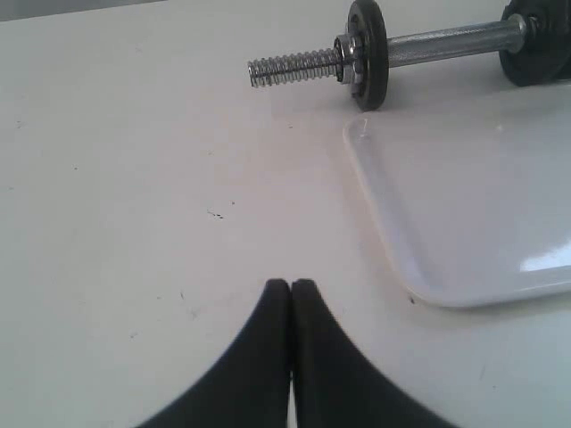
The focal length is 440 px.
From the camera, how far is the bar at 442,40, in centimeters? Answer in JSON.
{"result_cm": 38.3}
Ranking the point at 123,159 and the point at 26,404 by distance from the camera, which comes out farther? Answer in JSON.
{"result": "point at 123,159"}
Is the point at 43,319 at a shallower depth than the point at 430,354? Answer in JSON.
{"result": false}
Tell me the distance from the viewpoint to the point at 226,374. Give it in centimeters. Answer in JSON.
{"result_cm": 7.7}
